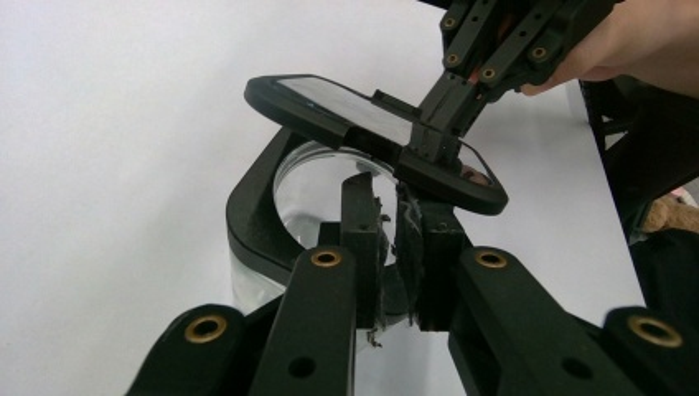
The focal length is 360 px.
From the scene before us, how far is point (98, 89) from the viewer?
0.23m

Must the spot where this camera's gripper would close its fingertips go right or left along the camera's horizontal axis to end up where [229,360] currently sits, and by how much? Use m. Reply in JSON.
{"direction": "left", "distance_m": 0.027}

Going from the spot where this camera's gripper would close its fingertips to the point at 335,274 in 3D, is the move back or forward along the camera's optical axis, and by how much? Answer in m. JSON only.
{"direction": "back", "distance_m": 0.043}

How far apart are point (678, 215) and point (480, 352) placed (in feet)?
5.08

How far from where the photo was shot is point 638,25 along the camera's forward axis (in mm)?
191

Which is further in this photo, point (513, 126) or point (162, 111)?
point (513, 126)

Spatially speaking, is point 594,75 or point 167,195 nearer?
point 167,195

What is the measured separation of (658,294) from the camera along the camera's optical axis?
0.29 meters

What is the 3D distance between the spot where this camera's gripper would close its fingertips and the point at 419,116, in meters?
0.08

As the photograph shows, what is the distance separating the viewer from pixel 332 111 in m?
0.10

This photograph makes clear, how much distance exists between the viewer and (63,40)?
0.25 m

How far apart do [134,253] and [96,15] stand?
0.21 meters

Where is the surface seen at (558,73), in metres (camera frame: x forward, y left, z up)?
(0.188, -0.110, 0.066)

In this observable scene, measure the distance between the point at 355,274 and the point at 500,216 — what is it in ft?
0.69

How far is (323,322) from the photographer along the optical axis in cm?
5.7

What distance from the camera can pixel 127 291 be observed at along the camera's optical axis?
0.17 metres

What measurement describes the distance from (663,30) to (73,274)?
0.34 metres

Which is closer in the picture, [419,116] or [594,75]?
[419,116]

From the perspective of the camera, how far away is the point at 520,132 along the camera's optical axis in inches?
12.33

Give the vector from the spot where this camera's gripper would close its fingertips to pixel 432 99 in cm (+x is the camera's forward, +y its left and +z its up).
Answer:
(6.1, -3.0, 4.9)

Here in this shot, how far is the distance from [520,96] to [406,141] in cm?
29.2

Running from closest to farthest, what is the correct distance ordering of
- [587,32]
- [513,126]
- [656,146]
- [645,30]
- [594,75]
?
[587,32]
[645,30]
[594,75]
[513,126]
[656,146]

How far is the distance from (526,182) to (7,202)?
1.074 ft

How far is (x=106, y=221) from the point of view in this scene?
186 millimetres

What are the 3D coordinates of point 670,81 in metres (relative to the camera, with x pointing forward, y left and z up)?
(0.268, -0.242, 0.088)

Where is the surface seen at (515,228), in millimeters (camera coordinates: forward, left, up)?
(249, -116, -21)

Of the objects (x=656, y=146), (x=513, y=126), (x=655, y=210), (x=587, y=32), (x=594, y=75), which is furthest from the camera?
(x=655, y=210)
